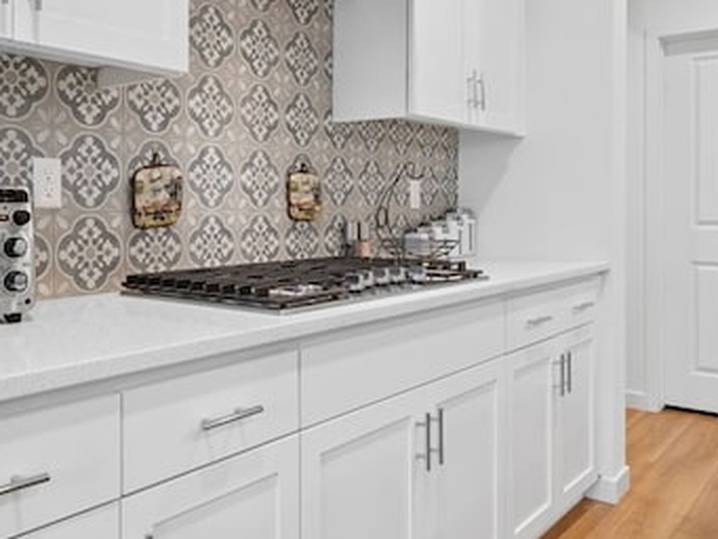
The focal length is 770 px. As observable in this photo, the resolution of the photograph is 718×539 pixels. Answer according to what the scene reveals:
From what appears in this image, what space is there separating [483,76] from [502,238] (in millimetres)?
715

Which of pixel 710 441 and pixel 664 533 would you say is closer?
pixel 664 533

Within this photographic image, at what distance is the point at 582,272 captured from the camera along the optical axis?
2.71 m

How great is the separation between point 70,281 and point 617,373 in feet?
7.11

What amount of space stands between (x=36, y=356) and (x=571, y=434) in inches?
80.3

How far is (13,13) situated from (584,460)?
2378 mm

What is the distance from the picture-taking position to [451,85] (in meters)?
2.63

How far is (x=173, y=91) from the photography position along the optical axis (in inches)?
78.2

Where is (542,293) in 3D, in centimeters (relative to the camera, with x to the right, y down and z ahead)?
(57, 7, 245)

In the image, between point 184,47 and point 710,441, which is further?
point 710,441

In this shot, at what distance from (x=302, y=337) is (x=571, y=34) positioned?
2.10m

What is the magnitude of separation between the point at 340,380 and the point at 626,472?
1.96m

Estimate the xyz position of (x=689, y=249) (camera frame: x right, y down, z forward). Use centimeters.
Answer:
(176, -12, 422)

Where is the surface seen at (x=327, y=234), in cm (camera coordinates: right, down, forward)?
(-11, -12, 260)

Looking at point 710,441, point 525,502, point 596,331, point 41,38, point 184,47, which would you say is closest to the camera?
point 41,38

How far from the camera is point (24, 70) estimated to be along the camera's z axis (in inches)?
63.9

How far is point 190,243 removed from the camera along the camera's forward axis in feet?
6.79

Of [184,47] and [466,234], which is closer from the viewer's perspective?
[184,47]

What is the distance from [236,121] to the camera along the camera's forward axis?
219cm

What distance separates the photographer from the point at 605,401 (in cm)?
302

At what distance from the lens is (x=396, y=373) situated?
1.73 m

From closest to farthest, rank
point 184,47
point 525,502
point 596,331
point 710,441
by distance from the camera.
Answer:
1. point 184,47
2. point 525,502
3. point 596,331
4. point 710,441

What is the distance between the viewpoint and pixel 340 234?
2657 millimetres
